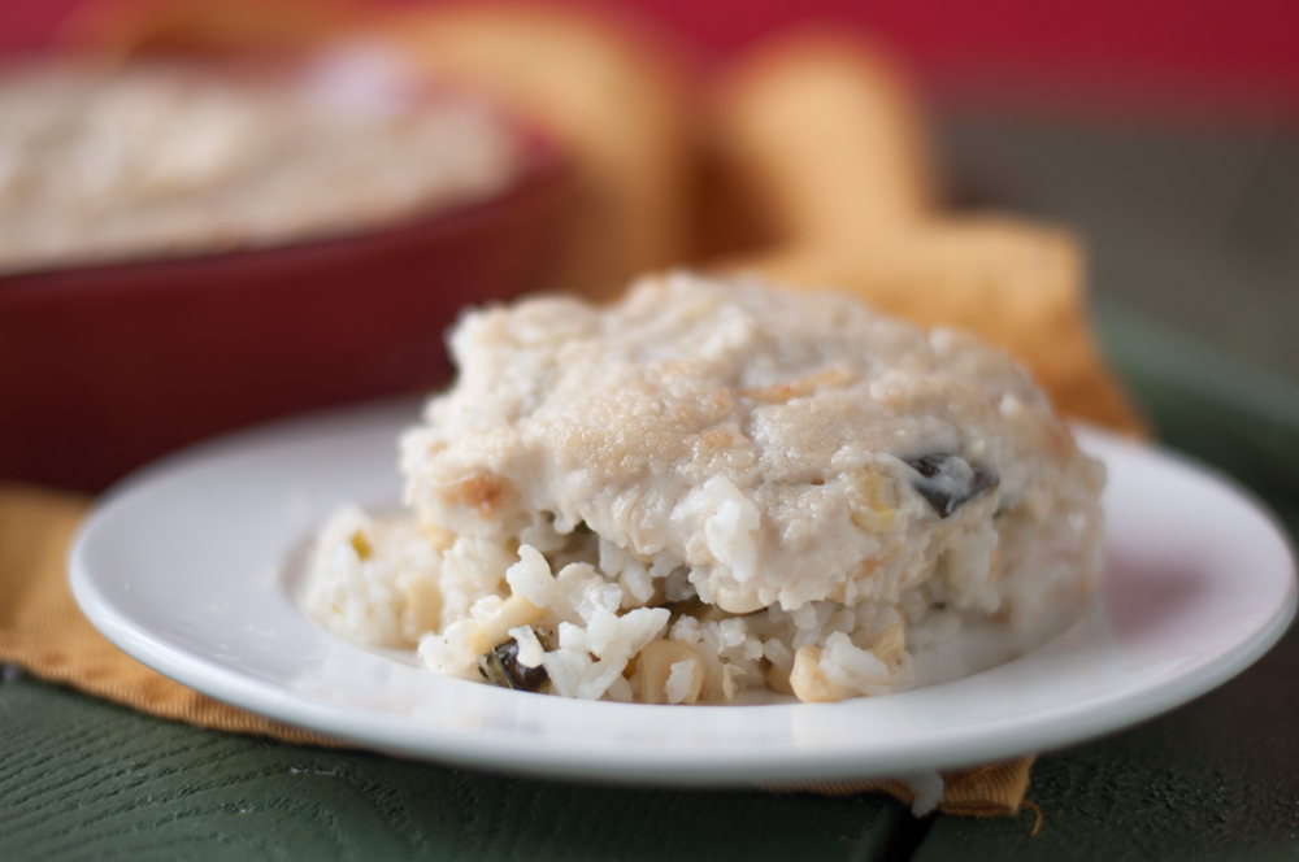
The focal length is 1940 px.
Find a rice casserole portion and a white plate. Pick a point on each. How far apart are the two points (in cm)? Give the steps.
Rice casserole portion: at (716, 501), depth ≈ 28.3 cm
White plate: at (289, 667), depth ≈ 28.0 cm
Difference across the image ≈ 6.6 cm
Depth difference = 28.3 - 28.0 = 0.3 cm
Distance = √(difference across the image² + depth difference²) = √(6.6² + 0.3²) = 6.6 cm
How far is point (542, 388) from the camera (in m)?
0.312
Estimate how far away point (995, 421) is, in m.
0.306
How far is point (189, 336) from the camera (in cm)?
40.9
